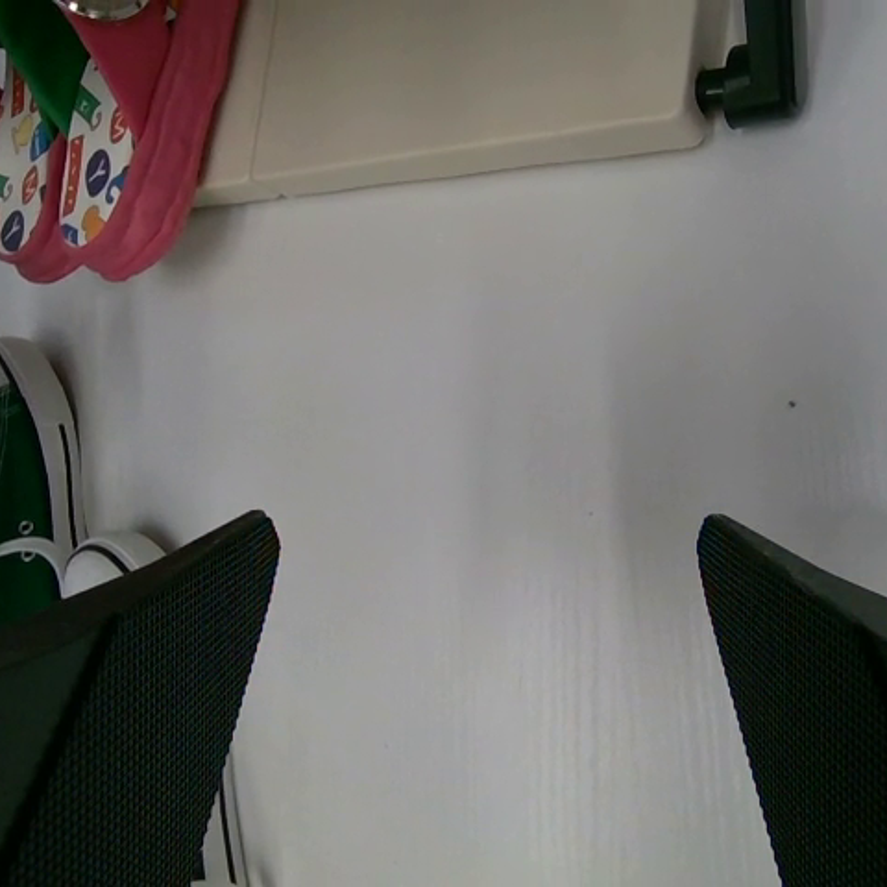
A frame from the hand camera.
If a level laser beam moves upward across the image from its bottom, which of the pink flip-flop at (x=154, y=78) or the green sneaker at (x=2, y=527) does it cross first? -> the green sneaker
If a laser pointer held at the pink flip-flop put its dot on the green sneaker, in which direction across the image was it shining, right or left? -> left
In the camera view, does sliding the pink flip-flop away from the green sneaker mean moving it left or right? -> right
